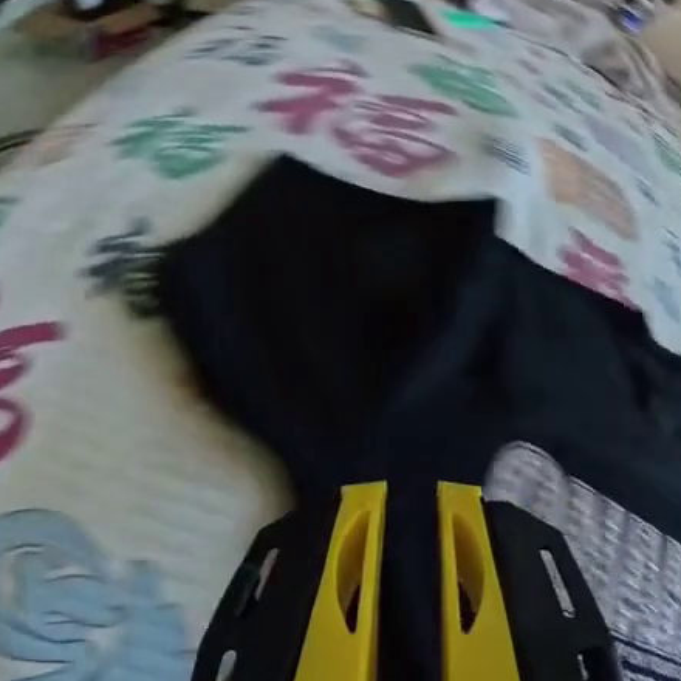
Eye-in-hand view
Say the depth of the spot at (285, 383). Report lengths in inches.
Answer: 11.4
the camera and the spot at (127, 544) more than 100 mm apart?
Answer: yes
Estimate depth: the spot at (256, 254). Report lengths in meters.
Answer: 0.343
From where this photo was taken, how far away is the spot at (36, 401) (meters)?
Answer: 0.248
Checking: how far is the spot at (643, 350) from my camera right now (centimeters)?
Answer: 41.0
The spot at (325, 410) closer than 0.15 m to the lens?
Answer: no
